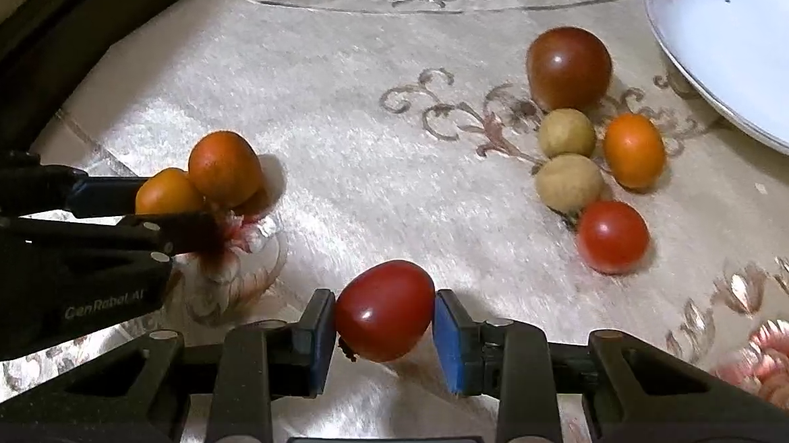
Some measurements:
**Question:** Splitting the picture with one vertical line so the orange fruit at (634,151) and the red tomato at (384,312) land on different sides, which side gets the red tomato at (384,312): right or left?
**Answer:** Left.

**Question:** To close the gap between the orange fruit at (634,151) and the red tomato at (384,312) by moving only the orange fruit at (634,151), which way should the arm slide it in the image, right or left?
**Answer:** Left.

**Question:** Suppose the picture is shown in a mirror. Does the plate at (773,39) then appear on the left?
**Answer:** Yes.

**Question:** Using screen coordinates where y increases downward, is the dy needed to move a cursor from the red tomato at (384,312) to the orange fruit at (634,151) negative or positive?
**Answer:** Negative.

